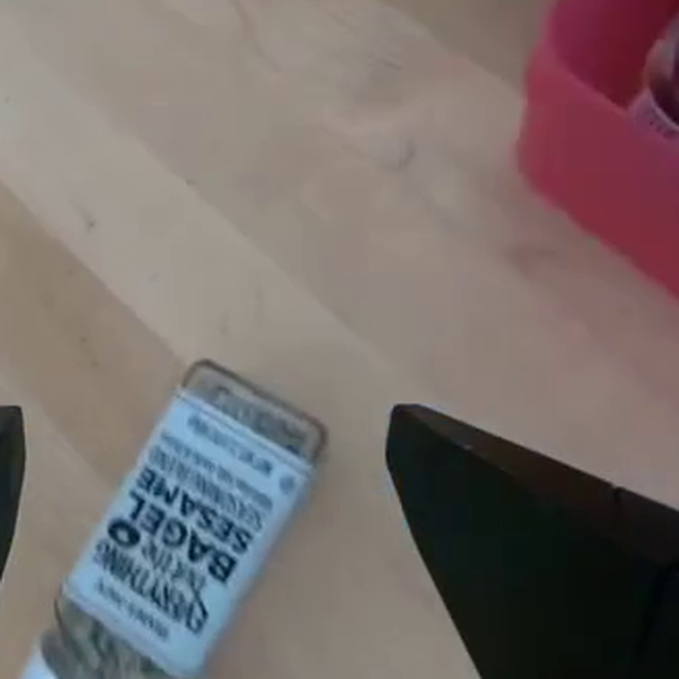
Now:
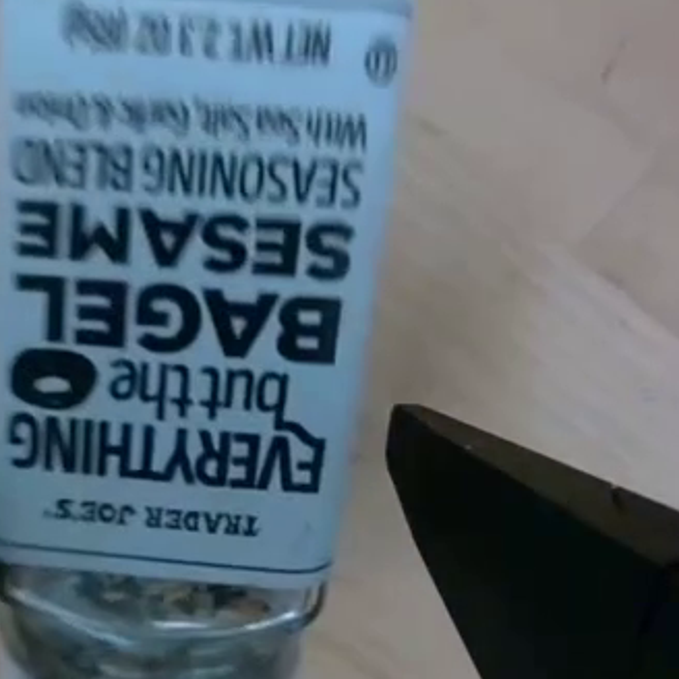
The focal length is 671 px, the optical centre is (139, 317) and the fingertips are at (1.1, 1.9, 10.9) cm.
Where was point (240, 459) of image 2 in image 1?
[174, 603]
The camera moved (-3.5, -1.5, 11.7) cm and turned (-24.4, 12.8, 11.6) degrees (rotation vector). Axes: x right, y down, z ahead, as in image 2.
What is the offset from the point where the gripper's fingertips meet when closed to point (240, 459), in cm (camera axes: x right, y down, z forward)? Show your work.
Match in image 1: (174, 603)
Lens distortion: small
Without the rotation = (174, 603) rotated by (24.4, -12.8, -11.6) degrees = (50, 306)
Shift in x = 50 - 240 = -190 px
Pixels from centre = 50 - 139 = -89 px
Depth = (focal length * move right - pixels from centre * move ahead) / shift = (671 * (-3.5) - (-89) * 11.7) / (-190) = (-2348.5 - (-1041.3)) / (-190) = -1307.2 / (-190) = 6.9 cm
Right of the camera = (x - centre x) * depth / focal length = (240 - 139) * 6.9 / 671 = 1.0 cm
Down from the camera = (y - centre y) * depth / focal length = (459 - 317) * 6.9 / 671 = 1.5 cm
From the fingertips = (right, down, depth) - fingertips = (1.0, 1.5, 6.9) - (1.1, 1.9, 10.9) = (-0.1, -0.4, -4.0) cm
Would the fingertips close on that exact spot? maybe
